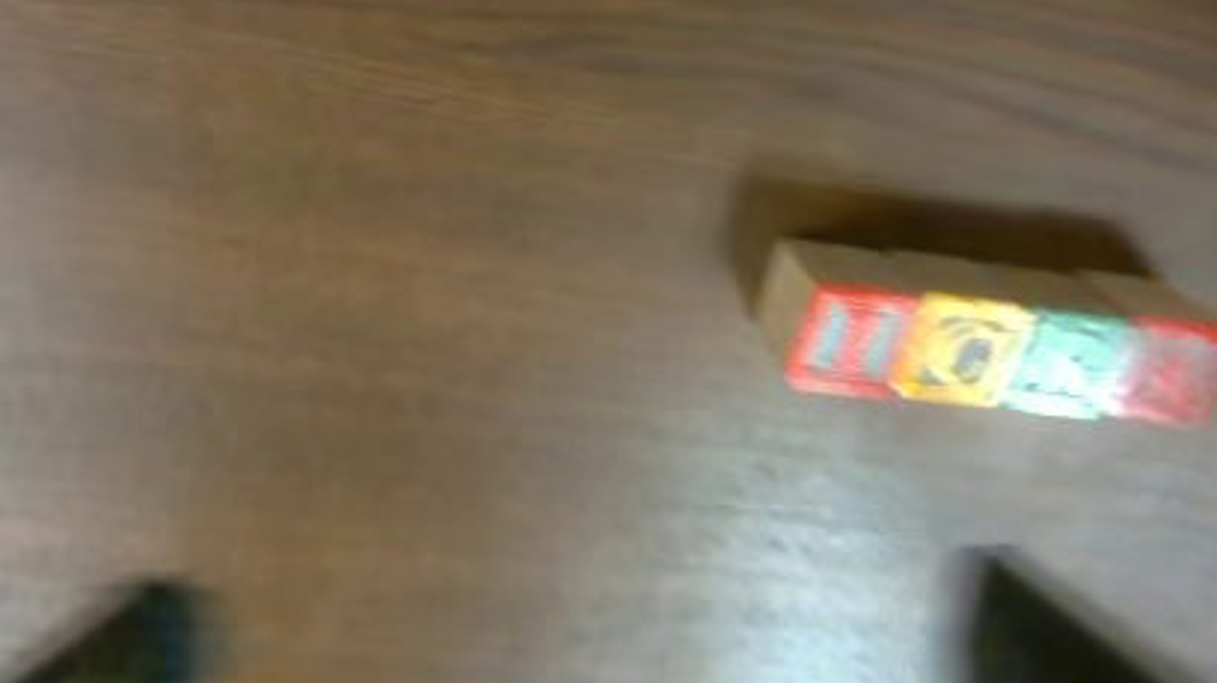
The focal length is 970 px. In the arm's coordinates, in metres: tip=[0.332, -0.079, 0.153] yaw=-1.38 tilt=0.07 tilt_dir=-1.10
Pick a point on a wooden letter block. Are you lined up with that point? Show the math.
Wooden letter block: pixel (1182, 363)
Where the gripper would land: (497, 135)
Offset right in the image ≈ 0.184 m
Offset up in the image ≈ -0.056 m
Image right, in the arm's axes = (cos(yaw), sin(yaw)) = (cos(-1.38), sin(-1.38)) = (0.190, -0.982)
Image up, in the arm's axes = (-sin(yaw), cos(yaw)) = (0.982, 0.190)
Move = offset right × image right + offset up × image up = 0.184 × (0.190, -0.982) + (-0.056) × (0.982, 0.190) = (-0.020, -0.191) m
New position = tip + move = (0.332, -0.079) + (-0.020, -0.191) = (0.312, -0.270) m
Distance to move = √((-0.020)² + (-0.191)²) = 0.192 m
Lined up (within 0.02 m)? 0.192 ≥ 0.02, so no
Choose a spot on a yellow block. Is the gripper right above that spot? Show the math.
Yellow block: pixel (972, 334)
Where the gripper would land: (497, 135)
Offset right in the image ≈ 0.122 m
Offset up in the image ≈ -0.045 m
Image right, in the arm's axes = (cos(yaw), sin(yaw)) = (cos(-1.38), sin(-1.38)) = (0.190, -0.982)
Image up, in the arm's axes = (-sin(yaw), cos(yaw)) = (0.982, 0.190)
Move = offset right × image right + offset up × image up = 0.122 × (0.190, -0.982) + (-0.045) × (0.982, 0.190) = (-0.021, -0.128) m
New position = tip + move = (0.332, -0.079) + (-0.021, -0.128) = (0.311, -0.207) m
Distance to move = √((-0.021)² + (-0.128)²) = 0.130 m
Lined up (within 0.02 m)? 0.130 ≥ 0.02, so no
